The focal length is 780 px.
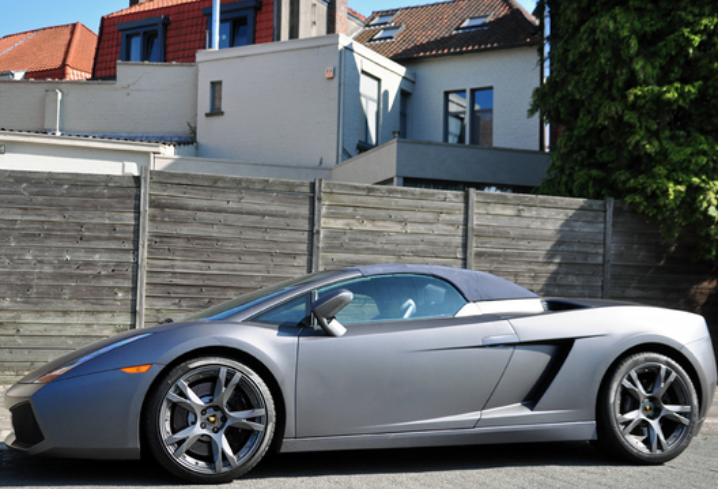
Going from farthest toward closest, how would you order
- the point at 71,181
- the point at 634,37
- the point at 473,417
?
the point at 634,37, the point at 71,181, the point at 473,417

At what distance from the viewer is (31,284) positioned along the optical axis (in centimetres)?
771

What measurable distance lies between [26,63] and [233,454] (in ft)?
107

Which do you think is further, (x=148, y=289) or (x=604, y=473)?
(x=148, y=289)

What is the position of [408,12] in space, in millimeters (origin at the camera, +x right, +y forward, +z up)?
(1645, 26090, 7665)

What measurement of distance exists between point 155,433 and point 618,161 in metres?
8.17

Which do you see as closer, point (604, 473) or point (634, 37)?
point (604, 473)

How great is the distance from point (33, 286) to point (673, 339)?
19.3 ft

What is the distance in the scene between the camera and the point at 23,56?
33.4 meters

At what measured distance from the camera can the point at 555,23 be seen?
40.6ft

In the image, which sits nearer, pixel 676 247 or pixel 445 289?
pixel 445 289

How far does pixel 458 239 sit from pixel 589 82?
3293 mm

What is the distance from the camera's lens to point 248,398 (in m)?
4.50

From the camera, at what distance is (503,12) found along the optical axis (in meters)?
23.5

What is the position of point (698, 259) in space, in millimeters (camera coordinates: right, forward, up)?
(4391, 10217, -194)

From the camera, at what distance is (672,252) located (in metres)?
10.2

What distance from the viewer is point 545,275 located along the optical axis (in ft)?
31.3

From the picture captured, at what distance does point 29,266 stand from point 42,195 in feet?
2.35

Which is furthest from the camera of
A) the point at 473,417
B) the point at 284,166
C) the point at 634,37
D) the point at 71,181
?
the point at 284,166

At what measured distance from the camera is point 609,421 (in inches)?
199

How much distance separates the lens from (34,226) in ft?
25.4

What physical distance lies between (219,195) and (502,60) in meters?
14.9

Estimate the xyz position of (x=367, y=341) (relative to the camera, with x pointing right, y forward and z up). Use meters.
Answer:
(0.05, 4.70, -0.58)
